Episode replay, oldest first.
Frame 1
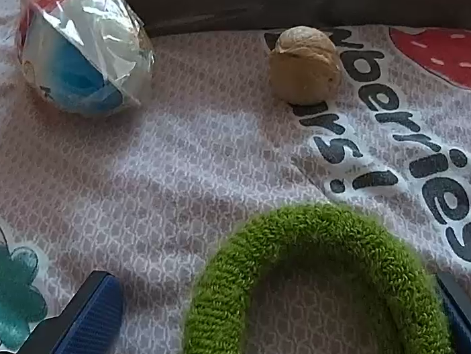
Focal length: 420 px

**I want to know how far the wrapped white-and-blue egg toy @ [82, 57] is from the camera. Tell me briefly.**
About 12.9 cm.

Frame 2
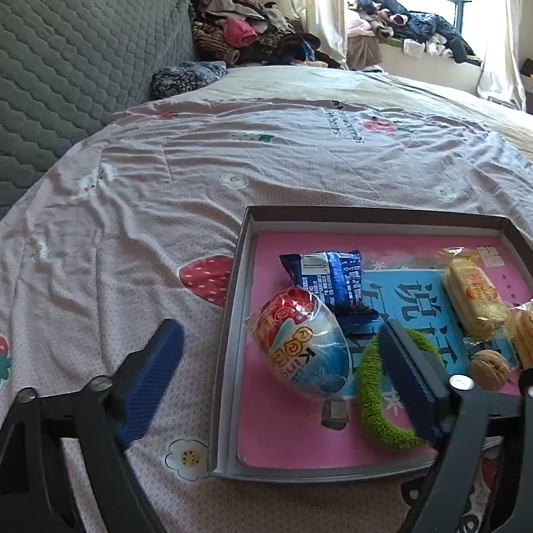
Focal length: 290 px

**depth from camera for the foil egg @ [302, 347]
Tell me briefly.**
The camera is 15.0 cm from the foil egg @ [302, 347].

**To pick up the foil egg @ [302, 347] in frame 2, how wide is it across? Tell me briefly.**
roughly 4.7 cm

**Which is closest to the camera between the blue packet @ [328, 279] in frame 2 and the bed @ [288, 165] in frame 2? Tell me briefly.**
Closer: the blue packet

